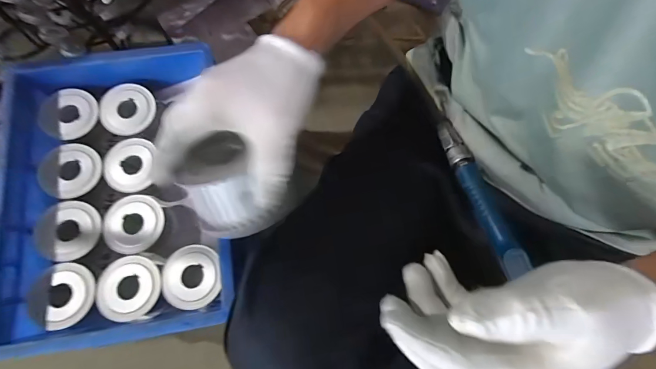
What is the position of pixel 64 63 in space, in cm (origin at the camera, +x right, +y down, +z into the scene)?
(-38.6, -17.8, 49.0)

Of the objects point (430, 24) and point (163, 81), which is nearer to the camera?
point (163, 81)

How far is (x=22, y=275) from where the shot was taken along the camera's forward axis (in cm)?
43.4

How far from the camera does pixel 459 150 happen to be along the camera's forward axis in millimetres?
354

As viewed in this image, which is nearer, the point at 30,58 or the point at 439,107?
the point at 439,107

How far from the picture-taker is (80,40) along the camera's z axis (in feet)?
2.64

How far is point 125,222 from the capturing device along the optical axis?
1.578 feet

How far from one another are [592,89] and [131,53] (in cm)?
55.9

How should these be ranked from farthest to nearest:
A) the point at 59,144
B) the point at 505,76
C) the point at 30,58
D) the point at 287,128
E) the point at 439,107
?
the point at 30,58 > the point at 59,144 > the point at 439,107 > the point at 505,76 > the point at 287,128

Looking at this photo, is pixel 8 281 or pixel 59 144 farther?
pixel 59 144

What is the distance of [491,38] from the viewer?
26.0 cm

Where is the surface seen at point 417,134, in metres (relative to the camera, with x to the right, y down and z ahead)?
(0.099, -0.055, 0.373)

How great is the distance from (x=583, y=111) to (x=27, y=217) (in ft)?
2.06

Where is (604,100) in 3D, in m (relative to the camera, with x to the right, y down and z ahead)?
(0.170, -0.051, 0.206)

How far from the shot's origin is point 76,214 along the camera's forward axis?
47.5 centimetres

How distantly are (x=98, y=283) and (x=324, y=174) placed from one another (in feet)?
1.14

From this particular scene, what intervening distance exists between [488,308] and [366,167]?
0.22m

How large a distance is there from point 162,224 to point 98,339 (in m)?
0.16

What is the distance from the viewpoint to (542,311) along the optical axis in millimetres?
162

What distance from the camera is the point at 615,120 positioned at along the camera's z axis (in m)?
0.21

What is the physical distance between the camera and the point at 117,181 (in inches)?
19.51

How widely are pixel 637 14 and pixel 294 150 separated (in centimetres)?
19.6

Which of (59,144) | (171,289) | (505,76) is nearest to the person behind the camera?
(505,76)
